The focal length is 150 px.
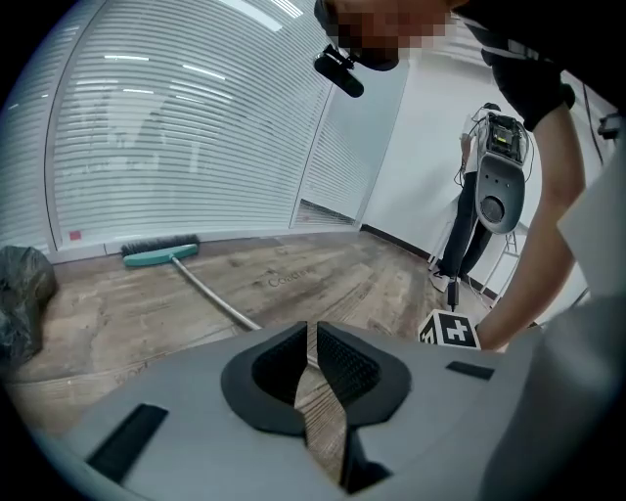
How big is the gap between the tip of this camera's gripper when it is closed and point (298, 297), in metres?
0.328

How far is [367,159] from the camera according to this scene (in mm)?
1178

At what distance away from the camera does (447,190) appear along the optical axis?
124.8 centimetres

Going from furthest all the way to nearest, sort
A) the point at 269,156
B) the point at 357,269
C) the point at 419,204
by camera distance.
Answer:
the point at 419,204, the point at 357,269, the point at 269,156

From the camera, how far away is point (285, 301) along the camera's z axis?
390mm

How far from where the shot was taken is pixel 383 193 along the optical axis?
1609mm

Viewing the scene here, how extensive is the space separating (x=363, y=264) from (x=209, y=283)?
719 mm

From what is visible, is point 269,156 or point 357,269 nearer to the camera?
point 269,156

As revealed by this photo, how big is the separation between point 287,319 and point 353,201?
4.163 feet

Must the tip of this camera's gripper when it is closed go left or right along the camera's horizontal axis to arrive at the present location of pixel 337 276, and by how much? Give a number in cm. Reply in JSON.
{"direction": "right", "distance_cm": 9.0}

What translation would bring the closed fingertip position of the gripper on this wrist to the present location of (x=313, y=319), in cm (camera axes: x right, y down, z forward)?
(-1.0, 12.7, 25.1)

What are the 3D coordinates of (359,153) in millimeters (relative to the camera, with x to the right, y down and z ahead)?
(364, -786, 1044)

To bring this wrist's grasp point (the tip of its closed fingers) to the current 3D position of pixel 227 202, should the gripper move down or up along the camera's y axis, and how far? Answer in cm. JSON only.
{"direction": "up", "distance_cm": 25.7}

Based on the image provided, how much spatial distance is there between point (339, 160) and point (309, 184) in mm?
318

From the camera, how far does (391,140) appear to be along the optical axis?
1.380m

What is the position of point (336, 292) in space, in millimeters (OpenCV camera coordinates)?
(78, 146, 498)

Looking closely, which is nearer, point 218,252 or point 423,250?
point 218,252

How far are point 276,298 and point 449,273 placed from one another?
993 mm

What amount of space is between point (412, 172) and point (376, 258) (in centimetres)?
124.8

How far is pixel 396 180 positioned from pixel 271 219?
1.543 metres

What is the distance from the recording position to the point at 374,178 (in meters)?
1.499

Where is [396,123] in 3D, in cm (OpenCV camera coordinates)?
(96.4, -148.4, 128.3)

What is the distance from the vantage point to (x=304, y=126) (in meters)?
0.620

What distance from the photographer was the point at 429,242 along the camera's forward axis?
4.841 feet

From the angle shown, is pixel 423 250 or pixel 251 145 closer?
pixel 251 145

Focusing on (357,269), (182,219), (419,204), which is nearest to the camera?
(182,219)

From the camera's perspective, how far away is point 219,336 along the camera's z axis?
0.796 ft
